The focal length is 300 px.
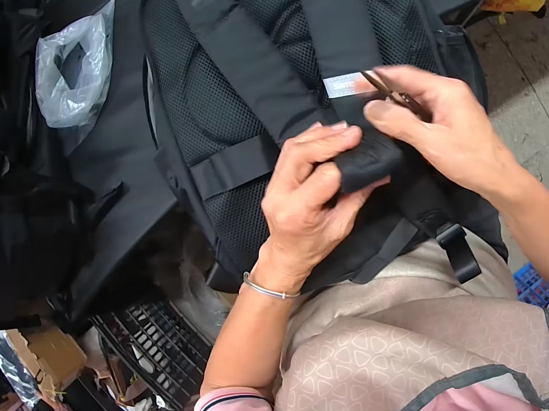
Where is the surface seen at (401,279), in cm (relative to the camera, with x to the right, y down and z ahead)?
(14.4, 8.9, 31.4)

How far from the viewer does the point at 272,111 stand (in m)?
0.264

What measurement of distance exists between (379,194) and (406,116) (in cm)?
12.2

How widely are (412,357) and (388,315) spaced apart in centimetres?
9.8

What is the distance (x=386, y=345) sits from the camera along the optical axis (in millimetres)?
188

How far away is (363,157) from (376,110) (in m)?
0.036

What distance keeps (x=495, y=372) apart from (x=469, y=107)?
0.597 ft

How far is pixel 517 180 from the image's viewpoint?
0.157 m

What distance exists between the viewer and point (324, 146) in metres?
0.209

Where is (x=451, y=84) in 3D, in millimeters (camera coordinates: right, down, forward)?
(120, -88, 168)

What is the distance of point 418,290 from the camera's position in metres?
0.296

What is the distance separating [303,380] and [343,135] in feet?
0.659

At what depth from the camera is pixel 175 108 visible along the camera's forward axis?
0.956 feet

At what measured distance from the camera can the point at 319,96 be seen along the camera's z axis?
282mm

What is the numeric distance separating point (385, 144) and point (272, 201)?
95 mm

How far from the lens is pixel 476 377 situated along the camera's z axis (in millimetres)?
126

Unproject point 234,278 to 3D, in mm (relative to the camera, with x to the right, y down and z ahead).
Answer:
(-47, 79, 320)

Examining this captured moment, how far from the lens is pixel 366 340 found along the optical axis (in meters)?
0.200
